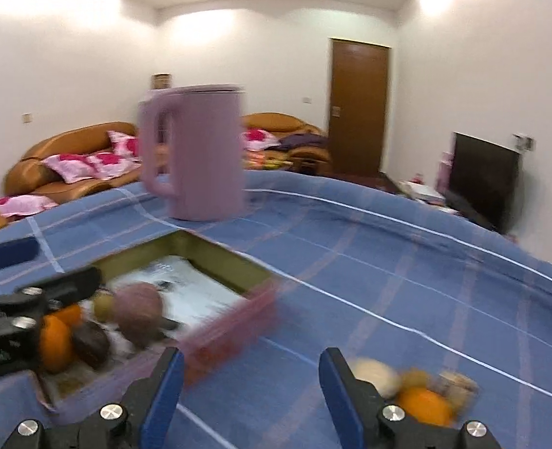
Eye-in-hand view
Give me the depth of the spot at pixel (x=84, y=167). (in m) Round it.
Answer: 2.00 m.
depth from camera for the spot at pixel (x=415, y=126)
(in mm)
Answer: 3053 mm.
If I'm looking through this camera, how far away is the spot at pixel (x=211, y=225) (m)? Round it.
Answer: 0.45 m.
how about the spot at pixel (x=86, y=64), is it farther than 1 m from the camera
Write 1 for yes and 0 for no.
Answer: 1
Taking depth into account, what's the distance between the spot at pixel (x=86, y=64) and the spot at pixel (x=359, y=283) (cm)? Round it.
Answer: 369 cm.
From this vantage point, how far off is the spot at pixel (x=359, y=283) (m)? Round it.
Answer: 0.32 m.
